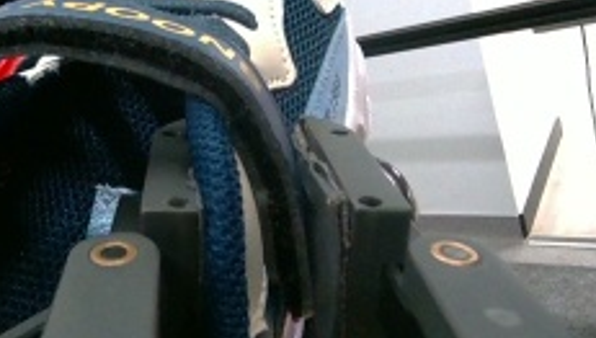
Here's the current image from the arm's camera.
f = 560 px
Operator: Could you tell me how far apart the point at (x=207, y=256) and the point at (x=463, y=261) really are? Roughly is fine.
Robot: about 3cm
Operator: Please report the distance between the lens and the point at (x=233, y=192). Roughly is fine.
Robot: about 8cm
Operator: What is the distance between the point at (x=362, y=241) and the point at (x=445, y=119), measured point to point? Roughly is fine.
Robot: about 175cm
Operator: Range to the point at (x=362, y=241)? Roughly is fine.
Robot: about 8cm
Operator: how far is it the point at (x=21, y=310) to the point at (x=233, y=192)
Roughly is fine.
Robot: about 6cm
Operator: In this picture, how far from the camera is the point at (x=21, y=310)? Roughly is fine.
Robot: about 11cm
